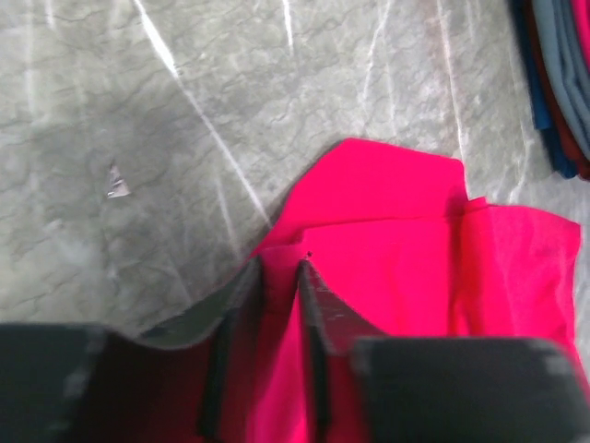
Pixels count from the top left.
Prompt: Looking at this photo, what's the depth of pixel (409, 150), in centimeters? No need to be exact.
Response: About 22 cm

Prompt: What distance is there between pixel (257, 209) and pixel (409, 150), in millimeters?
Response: About 109 mm

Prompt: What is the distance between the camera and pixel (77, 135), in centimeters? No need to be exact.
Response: About 12 cm

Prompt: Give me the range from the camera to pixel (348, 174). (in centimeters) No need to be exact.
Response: About 19 cm

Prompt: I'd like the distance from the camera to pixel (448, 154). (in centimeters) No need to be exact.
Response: About 26 cm

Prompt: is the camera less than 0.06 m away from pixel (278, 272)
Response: No

